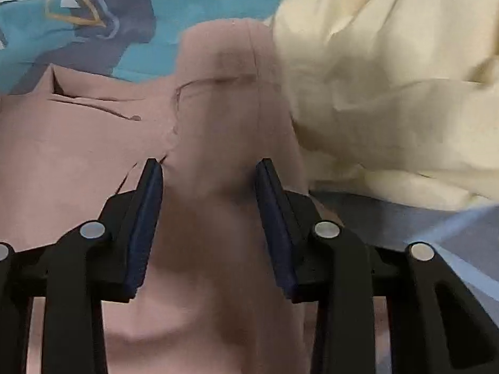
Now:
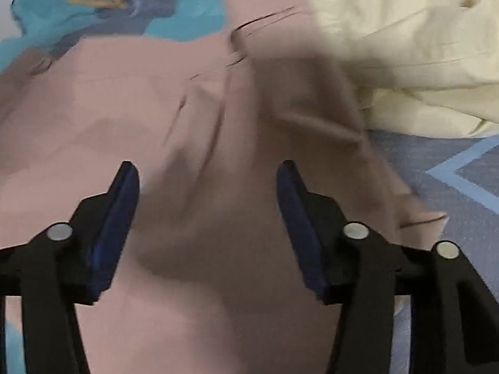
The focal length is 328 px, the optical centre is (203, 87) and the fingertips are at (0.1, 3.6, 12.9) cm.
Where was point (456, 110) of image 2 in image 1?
[445, 182]
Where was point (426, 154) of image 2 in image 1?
[406, 223]
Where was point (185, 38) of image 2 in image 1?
[158, 73]
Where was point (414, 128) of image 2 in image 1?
[396, 196]
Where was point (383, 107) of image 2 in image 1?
[363, 177]
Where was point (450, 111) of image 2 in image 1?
[438, 183]
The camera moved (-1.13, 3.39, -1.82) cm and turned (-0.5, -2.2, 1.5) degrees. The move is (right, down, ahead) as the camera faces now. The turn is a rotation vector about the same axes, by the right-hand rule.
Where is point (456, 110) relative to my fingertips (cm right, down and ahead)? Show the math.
Match in image 1: (445, 182)
Lens distortion: too large to triangulate
Depth by eye ≈ 15.8 cm
Right of the camera ≈ 15.7 cm
Down from the camera ≈ 1.4 cm
Offset = (right, down, depth) - fingertips = (15.7, 1.4, 15.8) - (0.1, 3.6, 12.9) = (15.6, -2.2, 2.9) cm
Between the fingers? no
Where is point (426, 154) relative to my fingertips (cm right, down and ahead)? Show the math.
Match in image 1: (406, 223)
Lens distortion: too large to triangulate
Depth by eye ≈ 16.6 cm
Right of the camera ≈ 13.9 cm
Down from the camera ≈ 4.2 cm
Offset = (right, down, depth) - fingertips = (13.9, 4.2, 16.6) - (0.1, 3.6, 12.9) = (13.8, 0.6, 3.7) cm
Between the fingers? no
